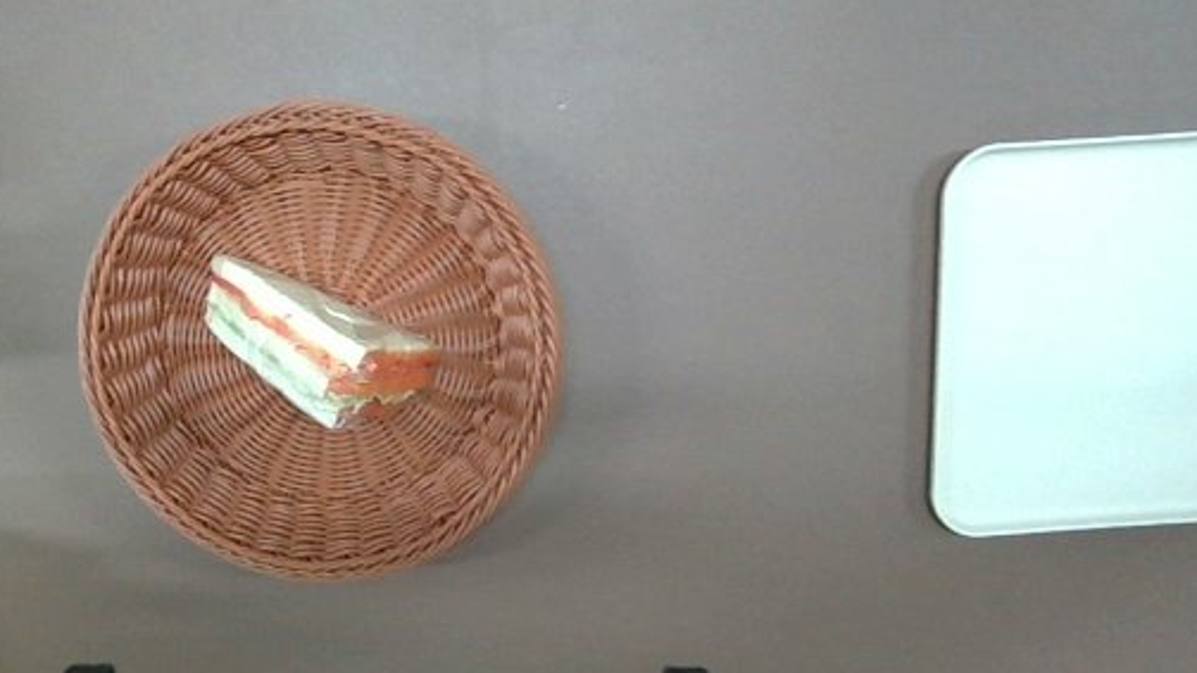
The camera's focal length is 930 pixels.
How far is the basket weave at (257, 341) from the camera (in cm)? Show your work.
Physical span ≈ 28.8 cm
Edge pixels: (82, 341), (558, 341)
Apparent span = 558 - 82 = 476 px
Distance from the camera = focal length × physical span / apparent span = 930 × 28.8 / 476 = 56.3 cm
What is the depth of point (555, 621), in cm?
65.2
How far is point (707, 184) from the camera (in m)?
0.596
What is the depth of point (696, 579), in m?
0.648
